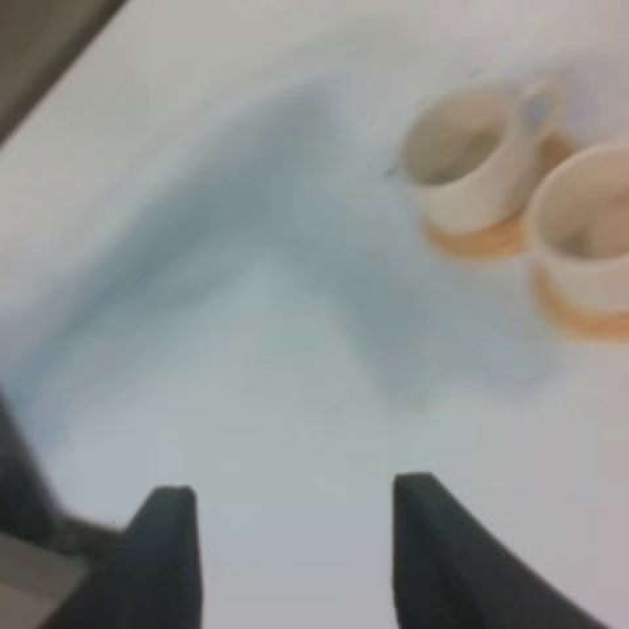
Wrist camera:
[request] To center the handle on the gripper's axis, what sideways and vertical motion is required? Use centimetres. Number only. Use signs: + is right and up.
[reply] [14.6, 2.4]
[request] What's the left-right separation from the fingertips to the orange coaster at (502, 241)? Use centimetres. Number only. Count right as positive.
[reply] 12.2
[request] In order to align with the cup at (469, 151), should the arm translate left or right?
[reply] right
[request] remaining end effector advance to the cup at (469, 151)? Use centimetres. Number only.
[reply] 30.0
